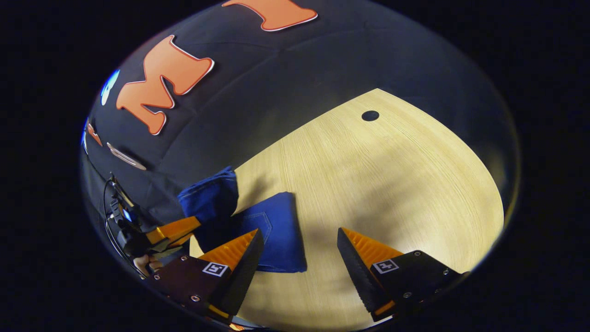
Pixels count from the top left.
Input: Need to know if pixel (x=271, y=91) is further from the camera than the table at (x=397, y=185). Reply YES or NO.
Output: YES
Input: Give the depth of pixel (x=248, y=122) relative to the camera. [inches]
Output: Roughly 16.4in
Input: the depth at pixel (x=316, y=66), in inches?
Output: Roughly 11.8in
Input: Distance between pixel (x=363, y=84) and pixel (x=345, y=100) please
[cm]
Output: Roughly 8.8cm
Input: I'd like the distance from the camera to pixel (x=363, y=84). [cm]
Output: Roughly 35.2cm
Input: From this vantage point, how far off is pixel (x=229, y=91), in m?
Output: Roughly 0.317m
